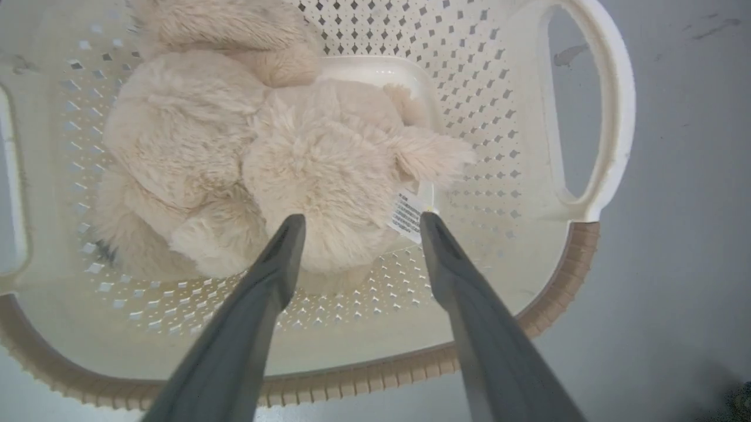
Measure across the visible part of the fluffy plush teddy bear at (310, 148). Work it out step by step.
True size ≈ 20.7 cm
Endpoints: (104, 127), (466, 164)
Apparent size = sqrt((466 - 104)^2 + (164 - 127)^2) = 364 px
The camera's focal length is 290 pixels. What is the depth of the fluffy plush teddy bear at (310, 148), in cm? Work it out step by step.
Distance = focal length * true size / apparent size = 290 * 20.7 / 364 = 16.5 cm
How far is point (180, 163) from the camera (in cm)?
16.0
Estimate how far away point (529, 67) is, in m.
0.153
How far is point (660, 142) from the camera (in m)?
0.288
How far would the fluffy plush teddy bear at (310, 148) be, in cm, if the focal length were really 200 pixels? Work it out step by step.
Distance = focal length * true size / apparent size = 200 * 20.7 / 364 = 11.4 cm
